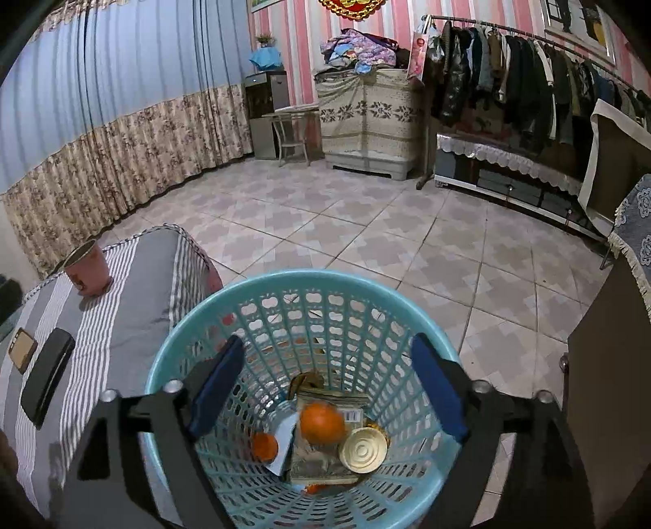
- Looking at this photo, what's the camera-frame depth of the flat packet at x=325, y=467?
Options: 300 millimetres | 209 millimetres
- 209 millimetres
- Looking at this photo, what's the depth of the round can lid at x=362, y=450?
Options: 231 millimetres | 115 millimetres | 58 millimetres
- 231 millimetres
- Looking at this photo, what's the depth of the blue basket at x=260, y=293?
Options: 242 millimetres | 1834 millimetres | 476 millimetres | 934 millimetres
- 242 millimetres
